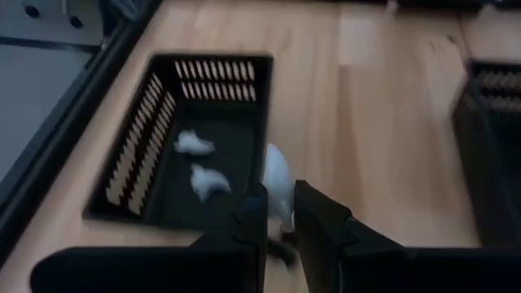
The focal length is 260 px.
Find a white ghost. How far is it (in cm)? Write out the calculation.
Pixel: (192, 146)
Opposite edges: (177, 139), (213, 146)
Size in the image = √((213 - 177)² + (146 - 139)²) = 37 px
True size ≈ 3.4 cm
Depth = focal length × true size / size in the image = 260 × 3.4 / 37 = 23.9 cm
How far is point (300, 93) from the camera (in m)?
0.271
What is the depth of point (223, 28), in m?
0.331
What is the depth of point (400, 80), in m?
0.270
